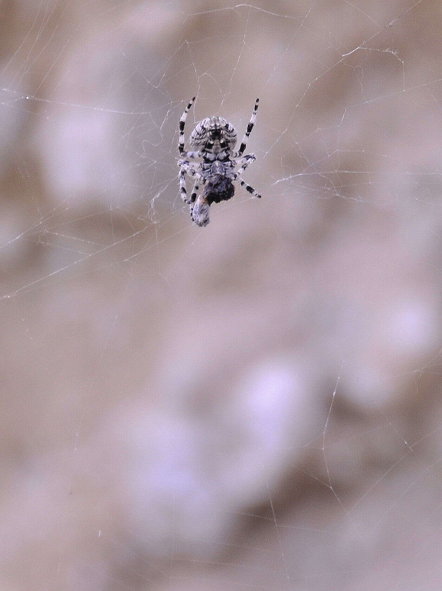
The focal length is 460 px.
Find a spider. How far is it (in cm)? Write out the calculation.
Pixel: (213, 162)
Edges: (201, 225), (221, 117)
Size in pixels = sqrt((221 - 201)^2 + (225 - 117)^2) = 110 px
True size: about 1.5 cm
Distance from the camera = focal length * true size / size in pixels = 460 * 1.5 / 110 = 6.3 cm
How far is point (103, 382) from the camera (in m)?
0.069
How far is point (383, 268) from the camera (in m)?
0.067
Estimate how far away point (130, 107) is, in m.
0.069
